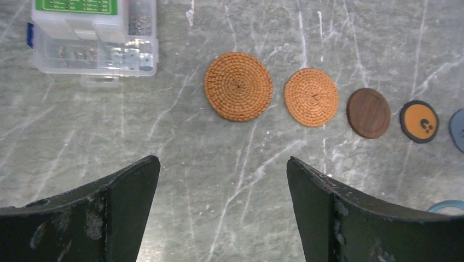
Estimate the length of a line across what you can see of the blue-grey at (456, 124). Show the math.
True size ~ 7.2 cm
Opposite edges: (456, 111), (456, 147)
Apparent size = 147 - 111 = 36 px
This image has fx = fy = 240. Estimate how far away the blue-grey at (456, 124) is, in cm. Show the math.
Depth = focal length * true size / apparent size = 240 * 7.2 / 36 = 48.0 cm
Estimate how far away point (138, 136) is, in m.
0.325
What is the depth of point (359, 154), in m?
0.407
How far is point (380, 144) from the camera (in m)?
0.420
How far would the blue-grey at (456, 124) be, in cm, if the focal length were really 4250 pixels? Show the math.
Depth = focal length * true size / apparent size = 4250 * 7.2 / 36 = 850.0 cm
